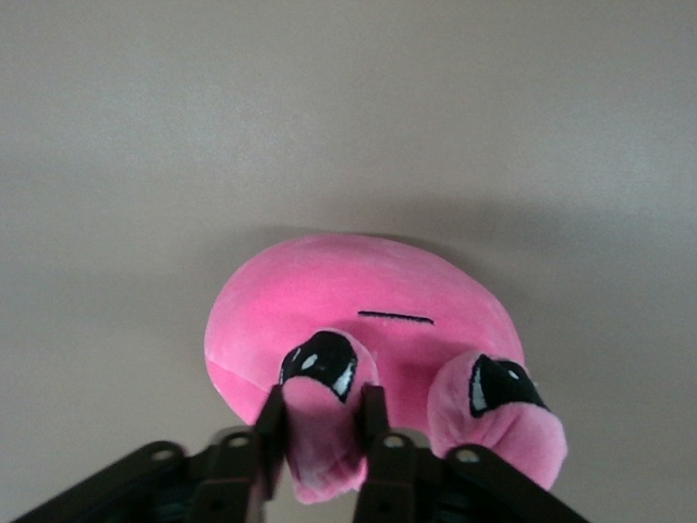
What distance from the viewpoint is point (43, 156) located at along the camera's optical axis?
297 millimetres

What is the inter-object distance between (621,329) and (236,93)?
1.089ft

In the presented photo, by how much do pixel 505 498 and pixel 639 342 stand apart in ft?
0.971

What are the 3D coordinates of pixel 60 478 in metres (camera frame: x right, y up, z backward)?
(-0.247, -0.180, -0.355)

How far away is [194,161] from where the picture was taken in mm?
297

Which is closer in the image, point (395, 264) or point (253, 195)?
point (395, 264)

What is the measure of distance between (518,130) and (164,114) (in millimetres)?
245

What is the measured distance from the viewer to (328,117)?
11.41 inches

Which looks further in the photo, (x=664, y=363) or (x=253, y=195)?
(x=664, y=363)

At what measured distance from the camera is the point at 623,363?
0.327 meters

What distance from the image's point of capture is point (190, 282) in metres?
0.317

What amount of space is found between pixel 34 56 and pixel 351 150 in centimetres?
22.3

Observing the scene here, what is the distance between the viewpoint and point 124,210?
30.5cm

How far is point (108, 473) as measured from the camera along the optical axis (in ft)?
0.340

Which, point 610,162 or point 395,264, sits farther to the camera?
point 610,162

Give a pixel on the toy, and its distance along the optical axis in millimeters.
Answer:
(359, 305), 191 millimeters

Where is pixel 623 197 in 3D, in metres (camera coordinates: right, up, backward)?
(0.194, 0.049, -0.299)

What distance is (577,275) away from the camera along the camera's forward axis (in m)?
0.312
